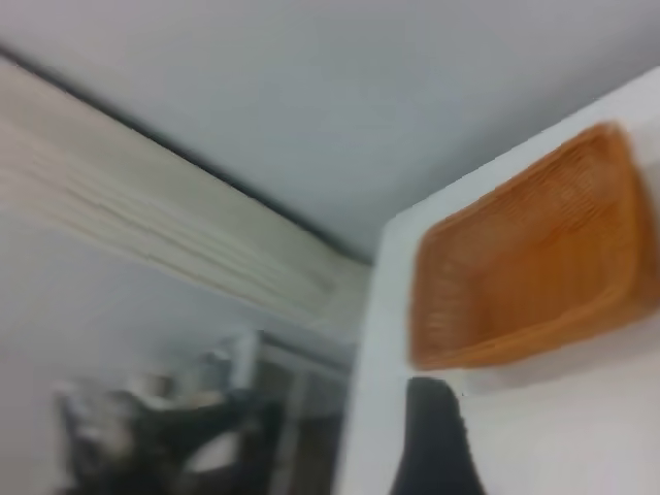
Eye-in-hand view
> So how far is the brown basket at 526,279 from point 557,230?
~6.0 centimeters.
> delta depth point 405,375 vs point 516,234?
~11.6 centimeters.
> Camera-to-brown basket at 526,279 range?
~66.2 centimeters.
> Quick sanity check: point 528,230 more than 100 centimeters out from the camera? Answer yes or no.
No.
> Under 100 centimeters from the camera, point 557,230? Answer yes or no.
Yes.
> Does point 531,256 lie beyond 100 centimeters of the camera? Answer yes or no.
No.
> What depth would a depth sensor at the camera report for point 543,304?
~62.9 centimeters.
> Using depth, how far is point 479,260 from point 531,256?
~6.5 centimeters.
